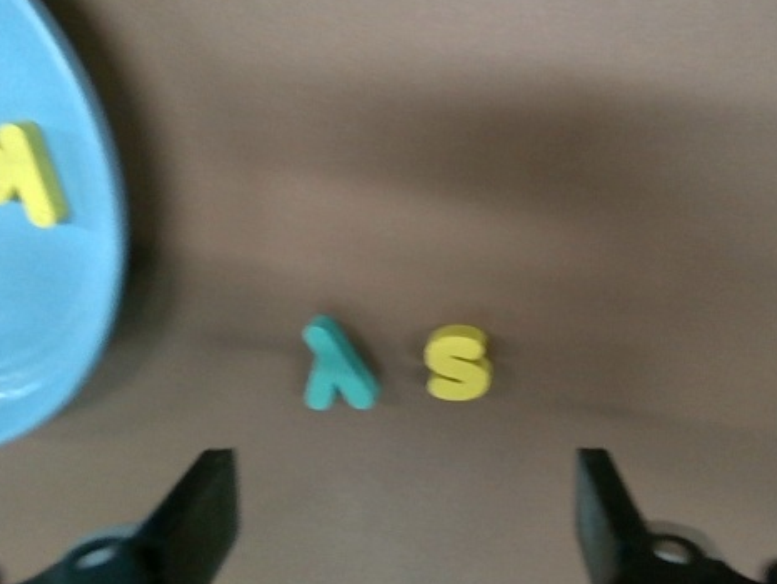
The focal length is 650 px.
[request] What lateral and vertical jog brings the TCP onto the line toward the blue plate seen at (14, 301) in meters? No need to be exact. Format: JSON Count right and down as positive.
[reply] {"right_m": -0.14, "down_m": -0.03}
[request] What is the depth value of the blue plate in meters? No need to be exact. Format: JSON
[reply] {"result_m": 0.22}
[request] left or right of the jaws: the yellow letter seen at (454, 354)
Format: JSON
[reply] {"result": "right"}
